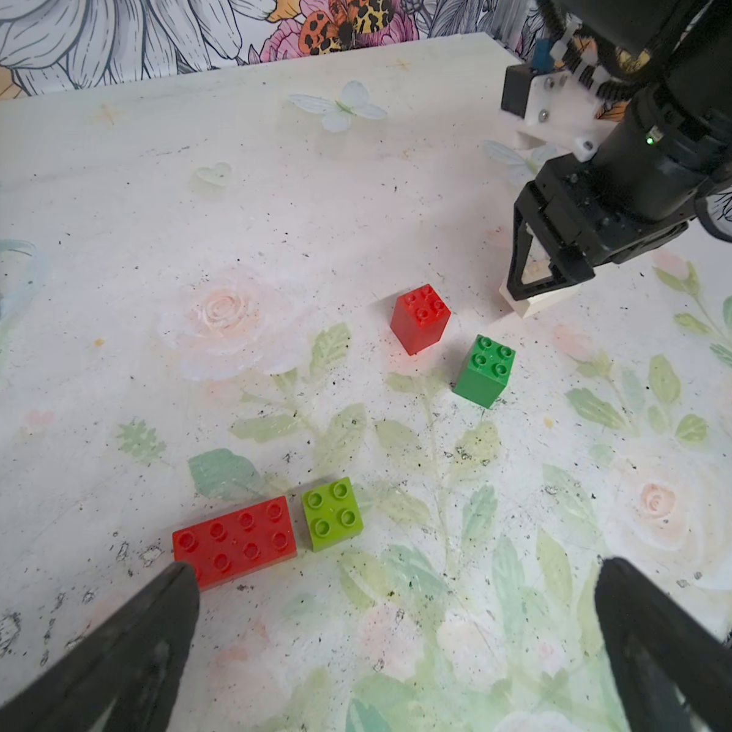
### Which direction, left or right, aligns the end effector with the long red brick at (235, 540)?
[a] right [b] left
b

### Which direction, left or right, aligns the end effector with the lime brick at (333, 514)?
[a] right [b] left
b

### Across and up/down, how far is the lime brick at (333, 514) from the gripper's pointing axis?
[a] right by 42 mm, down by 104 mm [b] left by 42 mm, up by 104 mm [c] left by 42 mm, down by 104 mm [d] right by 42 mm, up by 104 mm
c

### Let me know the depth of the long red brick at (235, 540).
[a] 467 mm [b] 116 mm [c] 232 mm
c

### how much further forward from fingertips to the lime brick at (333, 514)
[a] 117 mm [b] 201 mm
a

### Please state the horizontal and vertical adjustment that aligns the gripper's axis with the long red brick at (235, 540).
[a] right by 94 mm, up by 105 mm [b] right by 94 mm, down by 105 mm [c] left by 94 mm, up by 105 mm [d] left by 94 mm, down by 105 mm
d

